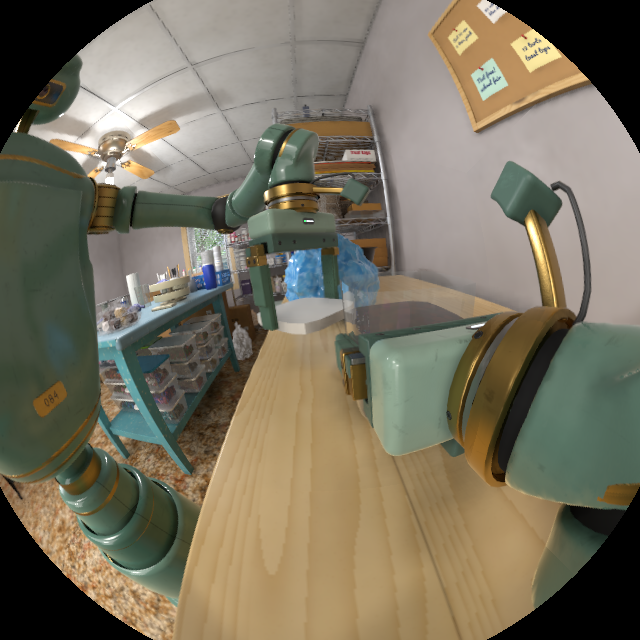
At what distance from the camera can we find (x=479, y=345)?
61 millimetres

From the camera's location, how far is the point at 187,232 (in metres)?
2.762

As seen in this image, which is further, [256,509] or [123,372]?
[123,372]

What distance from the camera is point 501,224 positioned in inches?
14.28

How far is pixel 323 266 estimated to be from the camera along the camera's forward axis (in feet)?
1.023

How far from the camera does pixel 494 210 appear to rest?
1.217 feet

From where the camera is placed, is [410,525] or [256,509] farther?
[256,509]

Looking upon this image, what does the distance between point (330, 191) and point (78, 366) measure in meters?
0.419

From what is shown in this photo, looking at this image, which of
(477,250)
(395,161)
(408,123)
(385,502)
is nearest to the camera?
(385,502)

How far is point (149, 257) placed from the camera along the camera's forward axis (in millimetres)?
2795

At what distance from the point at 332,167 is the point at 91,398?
4.070ft

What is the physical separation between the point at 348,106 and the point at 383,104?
0.785 meters

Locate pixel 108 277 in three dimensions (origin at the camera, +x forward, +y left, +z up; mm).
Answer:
(2414, 3620, 727)

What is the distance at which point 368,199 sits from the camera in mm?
1327

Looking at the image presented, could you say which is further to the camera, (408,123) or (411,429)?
(408,123)

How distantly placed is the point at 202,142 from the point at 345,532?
2.567 meters

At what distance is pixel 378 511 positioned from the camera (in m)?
0.088

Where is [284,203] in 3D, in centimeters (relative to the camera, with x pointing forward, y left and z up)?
(21.6, 4.0, 13.0)

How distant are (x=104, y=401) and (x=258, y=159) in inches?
108.69

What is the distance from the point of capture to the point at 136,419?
0.899 metres

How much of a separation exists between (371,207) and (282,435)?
113.6 cm

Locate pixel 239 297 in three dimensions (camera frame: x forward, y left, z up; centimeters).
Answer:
(298.4, 116.2, 32.5)

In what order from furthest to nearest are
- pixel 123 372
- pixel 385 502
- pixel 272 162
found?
pixel 123 372
pixel 272 162
pixel 385 502
